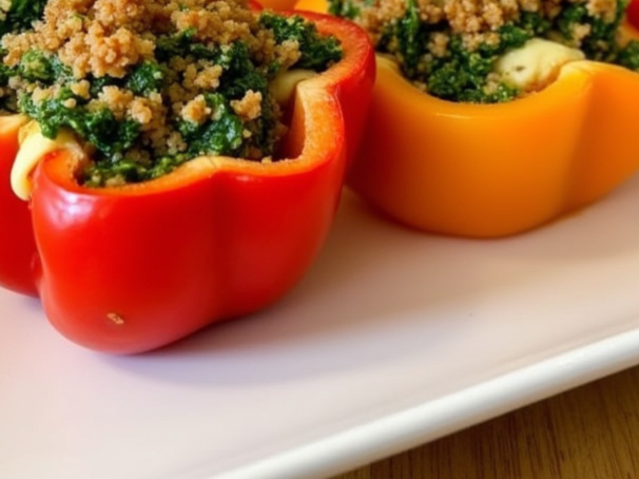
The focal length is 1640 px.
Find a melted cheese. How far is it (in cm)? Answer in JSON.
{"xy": [536, 63], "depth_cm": 41.1}
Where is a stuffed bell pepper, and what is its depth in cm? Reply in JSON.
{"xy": [495, 76], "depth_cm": 41.0}
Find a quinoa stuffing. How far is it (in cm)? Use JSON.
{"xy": [482, 7], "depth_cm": 41.0}
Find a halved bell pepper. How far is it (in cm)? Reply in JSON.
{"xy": [504, 136], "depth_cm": 40.0}
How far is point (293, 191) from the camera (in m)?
0.36
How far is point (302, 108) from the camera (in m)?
0.37
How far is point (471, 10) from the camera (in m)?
0.41
